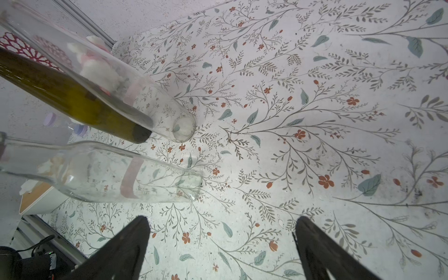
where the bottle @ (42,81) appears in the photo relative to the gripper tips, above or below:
above
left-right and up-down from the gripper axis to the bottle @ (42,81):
29 centimetres to the left, 5 centimetres up
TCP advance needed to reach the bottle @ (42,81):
20 centimetres
